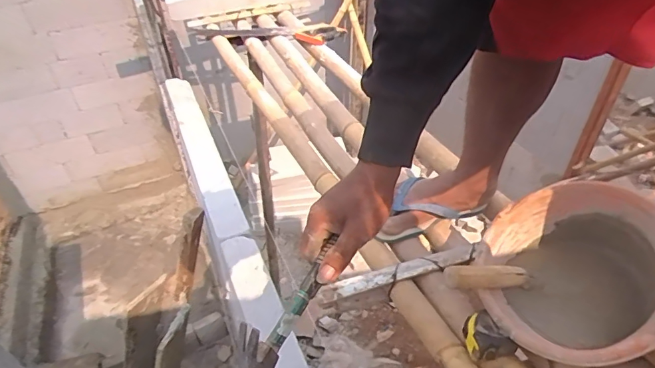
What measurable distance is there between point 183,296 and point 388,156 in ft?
3.382

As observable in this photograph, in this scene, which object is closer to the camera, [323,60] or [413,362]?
[323,60]

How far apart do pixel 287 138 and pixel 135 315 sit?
2.196ft

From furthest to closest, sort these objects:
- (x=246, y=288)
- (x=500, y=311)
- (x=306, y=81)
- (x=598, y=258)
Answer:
(x=306, y=81) > (x=246, y=288) > (x=598, y=258) > (x=500, y=311)

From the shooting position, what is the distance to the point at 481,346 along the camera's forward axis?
60.5 cm

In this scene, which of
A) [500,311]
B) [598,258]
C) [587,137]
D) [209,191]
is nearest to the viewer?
[500,311]

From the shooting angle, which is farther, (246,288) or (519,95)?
(246,288)

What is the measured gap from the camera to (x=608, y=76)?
7.058 feet

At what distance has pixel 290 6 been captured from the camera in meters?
1.609

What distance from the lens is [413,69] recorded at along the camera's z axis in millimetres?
422

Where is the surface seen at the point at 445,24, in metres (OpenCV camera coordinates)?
(0.106, -0.144, 0.406)

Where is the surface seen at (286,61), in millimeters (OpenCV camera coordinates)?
(-126, -372, 1356)

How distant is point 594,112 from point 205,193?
2.144 m

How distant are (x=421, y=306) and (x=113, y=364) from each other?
2265 millimetres

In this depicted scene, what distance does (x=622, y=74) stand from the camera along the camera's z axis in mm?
2174

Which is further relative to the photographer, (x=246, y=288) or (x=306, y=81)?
(x=306, y=81)

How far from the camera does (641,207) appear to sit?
0.604 meters

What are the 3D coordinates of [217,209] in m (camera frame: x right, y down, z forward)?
(-0.242, 0.057, 0.970)

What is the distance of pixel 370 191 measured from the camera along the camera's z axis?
461 millimetres

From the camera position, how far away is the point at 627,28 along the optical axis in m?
0.530

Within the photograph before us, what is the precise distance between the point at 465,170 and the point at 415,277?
0.673 feet

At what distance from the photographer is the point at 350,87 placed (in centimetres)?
125.2

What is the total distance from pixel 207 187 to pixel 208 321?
6.513 ft
